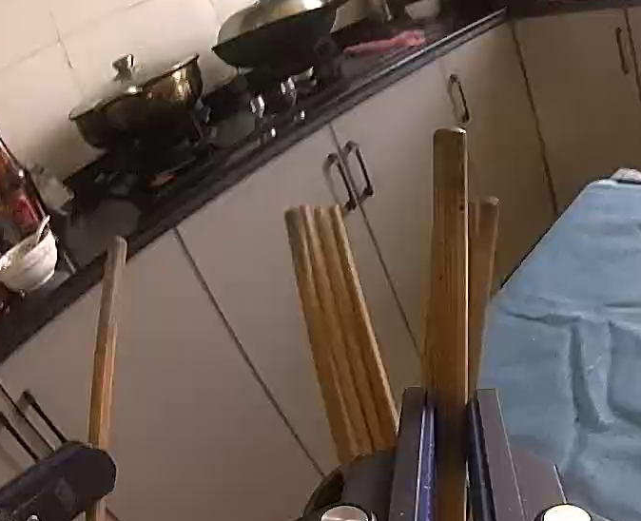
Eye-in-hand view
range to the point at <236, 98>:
147.9 centimeters
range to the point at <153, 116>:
109.0 centimeters
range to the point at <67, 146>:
131.4 centimeters
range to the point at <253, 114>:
119.5 centimeters
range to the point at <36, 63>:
122.6 centimeters
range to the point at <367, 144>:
121.6 centimeters
